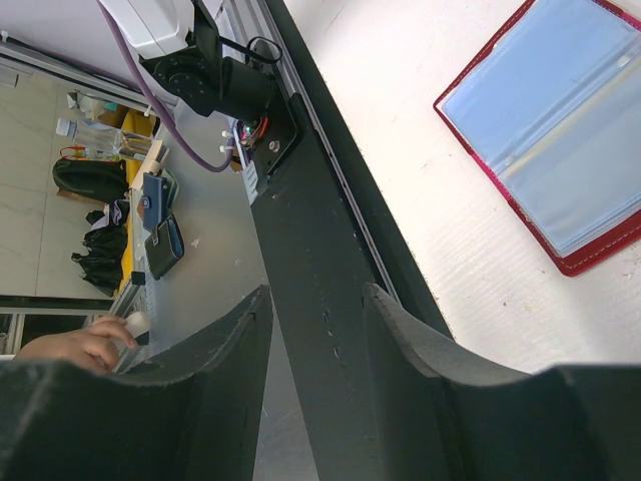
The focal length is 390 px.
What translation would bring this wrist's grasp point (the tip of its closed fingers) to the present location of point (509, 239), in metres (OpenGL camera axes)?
(0.116, 0.021, -0.088)

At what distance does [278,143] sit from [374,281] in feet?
0.690

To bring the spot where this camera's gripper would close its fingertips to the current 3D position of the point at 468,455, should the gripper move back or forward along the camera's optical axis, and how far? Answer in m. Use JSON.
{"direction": "back", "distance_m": 0.093}

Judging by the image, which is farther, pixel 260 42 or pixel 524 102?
pixel 260 42

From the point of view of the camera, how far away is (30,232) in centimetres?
242.7

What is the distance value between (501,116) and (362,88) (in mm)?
153

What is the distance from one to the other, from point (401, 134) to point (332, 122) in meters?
0.099

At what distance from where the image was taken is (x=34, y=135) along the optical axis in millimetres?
2772

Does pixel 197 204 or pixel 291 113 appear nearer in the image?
pixel 291 113

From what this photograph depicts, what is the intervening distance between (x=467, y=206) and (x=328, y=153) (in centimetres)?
17.2

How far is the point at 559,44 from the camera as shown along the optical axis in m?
0.227

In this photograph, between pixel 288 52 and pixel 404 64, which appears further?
pixel 288 52

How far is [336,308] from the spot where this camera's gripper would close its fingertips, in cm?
19.4

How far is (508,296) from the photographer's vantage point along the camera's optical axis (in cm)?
23.3

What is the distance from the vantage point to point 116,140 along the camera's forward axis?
802 mm

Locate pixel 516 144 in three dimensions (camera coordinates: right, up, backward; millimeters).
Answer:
(119, 61, -237)

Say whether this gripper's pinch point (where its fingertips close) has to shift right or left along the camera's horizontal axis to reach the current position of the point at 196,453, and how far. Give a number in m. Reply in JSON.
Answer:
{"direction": "left", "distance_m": 0.019}

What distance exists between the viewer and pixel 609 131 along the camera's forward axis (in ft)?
0.658

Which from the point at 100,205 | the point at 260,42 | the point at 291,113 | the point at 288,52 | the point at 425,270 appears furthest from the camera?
the point at 100,205

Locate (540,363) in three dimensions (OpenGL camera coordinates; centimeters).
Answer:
(12.1, -6.5, -21.4)

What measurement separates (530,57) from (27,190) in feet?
10.193

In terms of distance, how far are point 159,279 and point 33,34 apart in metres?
0.431

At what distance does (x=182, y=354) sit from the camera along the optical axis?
8.2cm

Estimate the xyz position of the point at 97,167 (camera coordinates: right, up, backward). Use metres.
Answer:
(-1.485, 0.515, -2.570)

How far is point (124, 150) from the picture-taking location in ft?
2.648

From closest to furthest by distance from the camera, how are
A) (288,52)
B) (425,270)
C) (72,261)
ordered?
(425,270), (288,52), (72,261)

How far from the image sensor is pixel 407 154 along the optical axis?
0.310m
